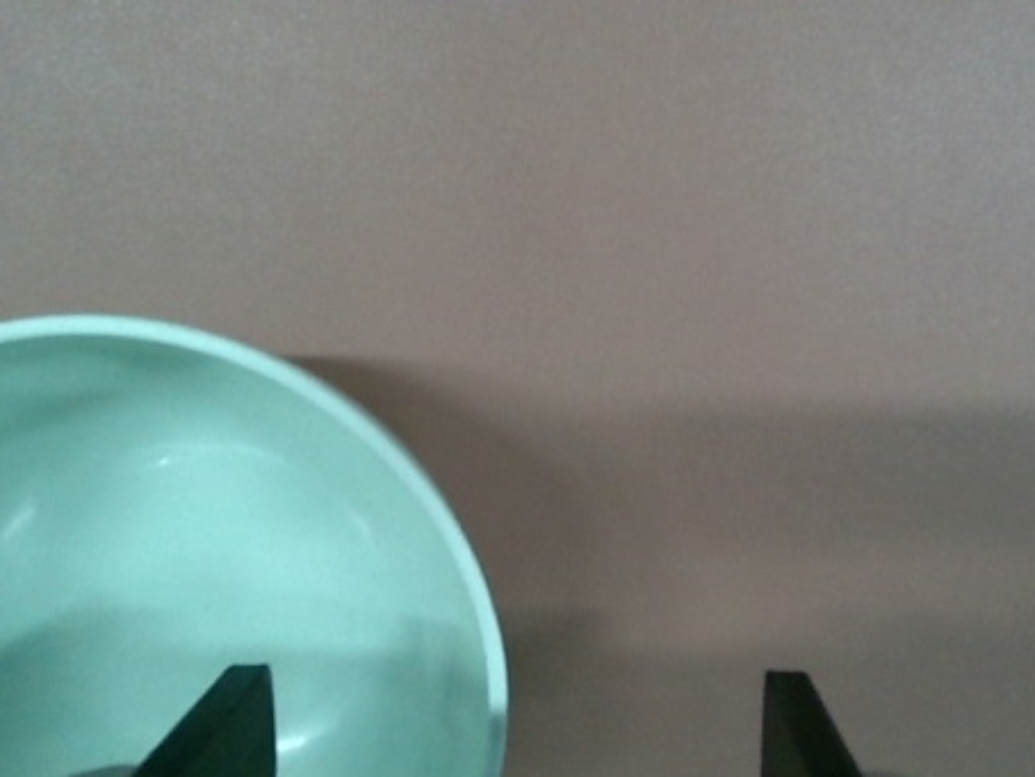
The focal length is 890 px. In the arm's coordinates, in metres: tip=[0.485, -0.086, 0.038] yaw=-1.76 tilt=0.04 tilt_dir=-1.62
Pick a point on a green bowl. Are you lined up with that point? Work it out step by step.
Green bowl: at (110, 506)
Where the gripper would land: (529, 613)
Error right in the picture ≈ -0.091 m
Error up in the picture ≈ 0.028 m
Picture right, in the arm's axes = (cos(yaw), sin(yaw)) = (cos(-1.76), sin(-1.76)) = (-0.188, -0.982)
Picture up, in the arm's axes = (-sin(yaw), cos(yaw)) = (0.982, -0.188)
Move = error right × picture right + error up × picture up = -0.091 × (-0.188, -0.982) + 0.028 × (0.982, -0.188) = (0.045, 0.084) m
New position = tip + move = (0.485, -0.086) + (0.045, 0.084) = (0.530, -0.002) m
Distance to move = √(0.045² + 0.084²) = 0.095 m
Lined up (within 0.02 m)? 0.095 ≥ 0.02, so no
